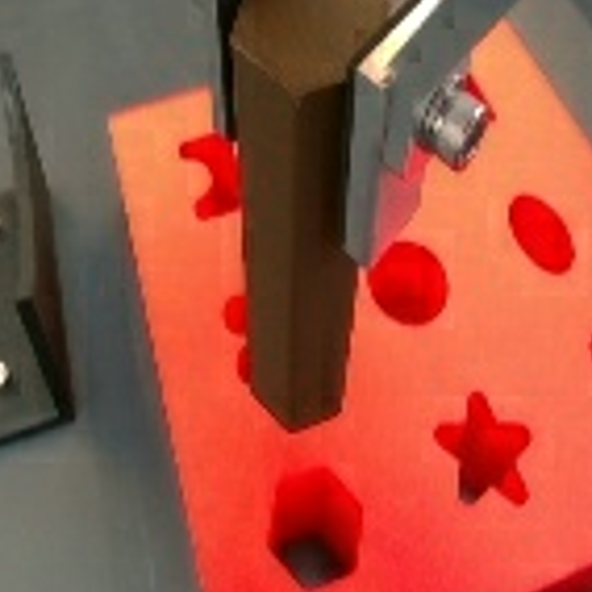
Depth-wise, of pixel [489, 277] and pixel [260, 110], the nearer is pixel [260, 110].
As the crow flies, pixel [427, 460] to pixel [364, 569] is 4 cm.
The additional distance from the camera to pixel [239, 277], beyond pixel [519, 514], is 4 cm.
Pixel [348, 589] has a depth from the camera of 23 cm.
Straight-line distance, pixel [519, 514] to pixel [239, 277]: 13 cm.
